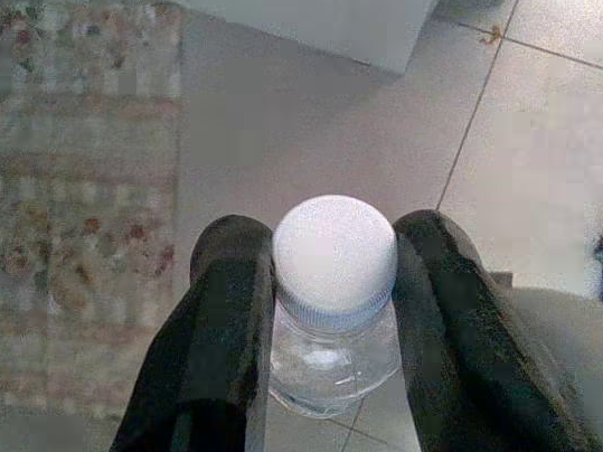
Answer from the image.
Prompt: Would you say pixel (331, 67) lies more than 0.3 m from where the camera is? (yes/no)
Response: yes

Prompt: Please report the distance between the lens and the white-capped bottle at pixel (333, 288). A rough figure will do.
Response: 0.09 m

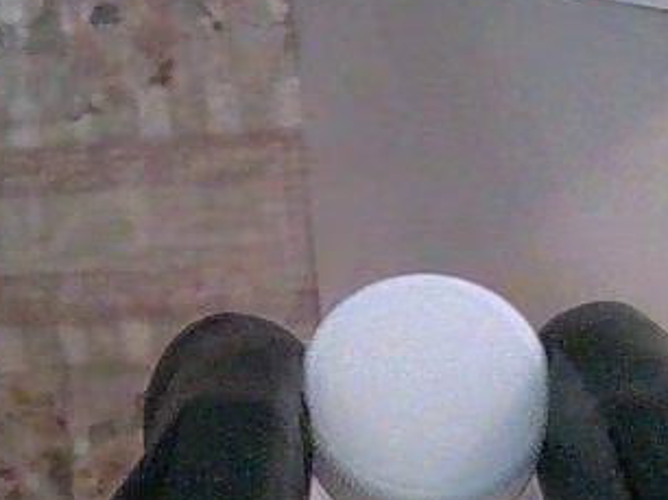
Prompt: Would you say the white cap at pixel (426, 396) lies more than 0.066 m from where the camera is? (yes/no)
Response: yes

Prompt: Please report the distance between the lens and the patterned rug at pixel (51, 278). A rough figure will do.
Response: 0.67 m

